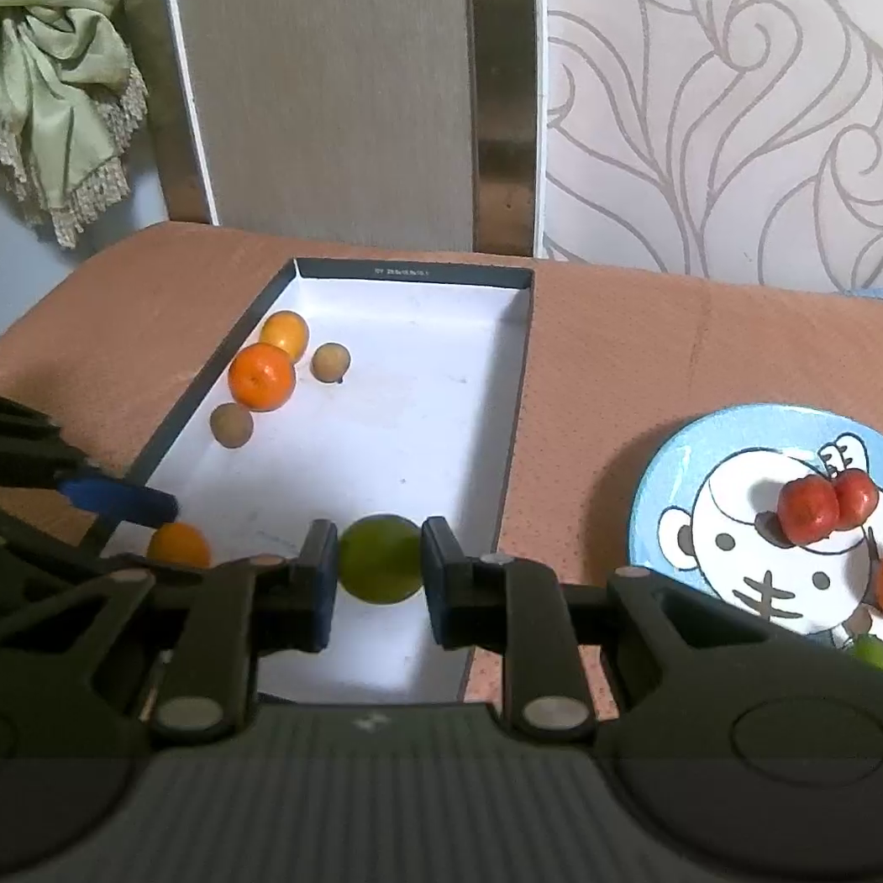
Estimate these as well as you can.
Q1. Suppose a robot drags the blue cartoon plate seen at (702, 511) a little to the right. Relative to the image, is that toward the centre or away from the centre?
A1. away from the centre

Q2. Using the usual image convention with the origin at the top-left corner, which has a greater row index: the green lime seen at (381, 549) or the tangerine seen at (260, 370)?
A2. the green lime

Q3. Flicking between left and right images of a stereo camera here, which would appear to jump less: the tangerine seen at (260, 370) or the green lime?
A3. the tangerine

